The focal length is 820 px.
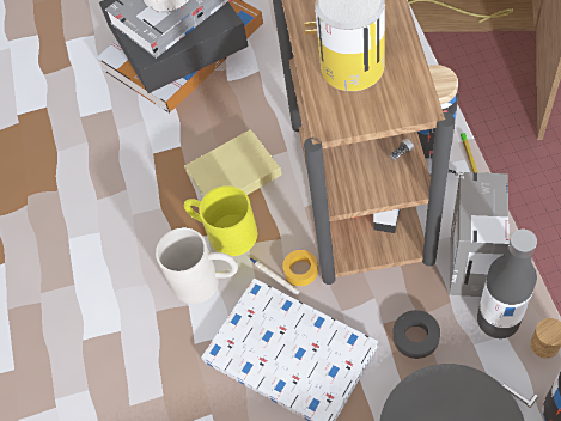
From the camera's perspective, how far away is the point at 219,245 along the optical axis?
47.99 inches

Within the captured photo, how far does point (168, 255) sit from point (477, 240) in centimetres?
44.1

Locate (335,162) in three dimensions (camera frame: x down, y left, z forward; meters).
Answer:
(-0.065, -0.074, 1.097)

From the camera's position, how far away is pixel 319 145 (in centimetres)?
91.2

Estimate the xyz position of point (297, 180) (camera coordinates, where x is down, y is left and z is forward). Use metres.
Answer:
(-0.048, -0.027, 1.300)

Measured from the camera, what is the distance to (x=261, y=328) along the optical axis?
1155 millimetres

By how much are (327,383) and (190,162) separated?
0.445 meters

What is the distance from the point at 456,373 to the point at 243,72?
25.31 inches

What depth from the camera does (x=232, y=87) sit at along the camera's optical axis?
141.0 centimetres

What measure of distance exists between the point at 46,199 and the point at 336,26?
670 mm

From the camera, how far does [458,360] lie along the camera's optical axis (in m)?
1.120

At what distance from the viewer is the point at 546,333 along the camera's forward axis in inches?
42.40

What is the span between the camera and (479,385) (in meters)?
1.083

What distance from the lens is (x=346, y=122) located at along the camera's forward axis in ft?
3.032
